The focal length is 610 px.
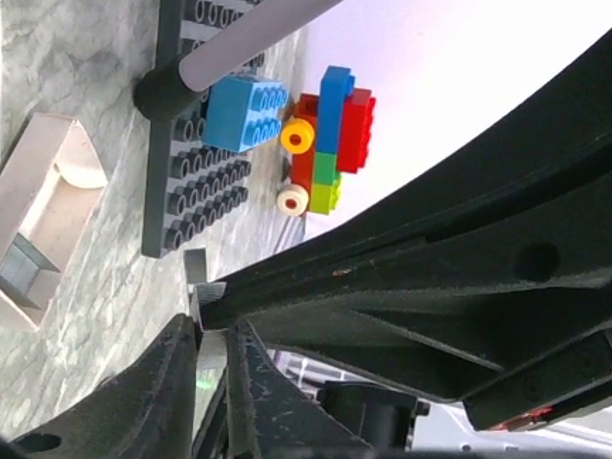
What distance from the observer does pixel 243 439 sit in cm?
7.5

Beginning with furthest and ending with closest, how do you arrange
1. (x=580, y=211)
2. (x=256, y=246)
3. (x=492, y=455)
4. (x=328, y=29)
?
1. (x=328, y=29)
2. (x=256, y=246)
3. (x=580, y=211)
4. (x=492, y=455)

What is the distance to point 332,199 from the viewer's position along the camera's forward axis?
0.561 metres

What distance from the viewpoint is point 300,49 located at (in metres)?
0.539

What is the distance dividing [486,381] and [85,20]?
0.522 feet

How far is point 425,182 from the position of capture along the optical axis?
0.483ft

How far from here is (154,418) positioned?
8.2cm

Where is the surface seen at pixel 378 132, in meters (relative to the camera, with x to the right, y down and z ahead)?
(0.071, -0.097, 0.640)

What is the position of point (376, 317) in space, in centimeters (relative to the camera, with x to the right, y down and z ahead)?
(1.7, 2.2, 15.2)

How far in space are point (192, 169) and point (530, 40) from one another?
403 millimetres

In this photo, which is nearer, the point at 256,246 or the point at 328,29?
the point at 256,246

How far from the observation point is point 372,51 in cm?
59.0

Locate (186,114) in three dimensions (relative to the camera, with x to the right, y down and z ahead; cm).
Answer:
(-5.2, -4.9, 26.2)

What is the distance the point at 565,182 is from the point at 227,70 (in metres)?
0.122

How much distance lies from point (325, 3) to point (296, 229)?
509mm

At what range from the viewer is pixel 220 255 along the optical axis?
0.398 metres

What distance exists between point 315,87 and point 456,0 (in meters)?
0.141

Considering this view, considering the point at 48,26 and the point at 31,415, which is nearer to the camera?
the point at 48,26

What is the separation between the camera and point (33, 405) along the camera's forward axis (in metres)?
0.195

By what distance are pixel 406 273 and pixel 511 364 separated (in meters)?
0.044

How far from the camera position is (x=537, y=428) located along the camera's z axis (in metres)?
0.177

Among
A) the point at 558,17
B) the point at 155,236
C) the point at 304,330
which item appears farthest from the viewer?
the point at 558,17

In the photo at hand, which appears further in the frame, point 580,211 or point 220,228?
point 220,228
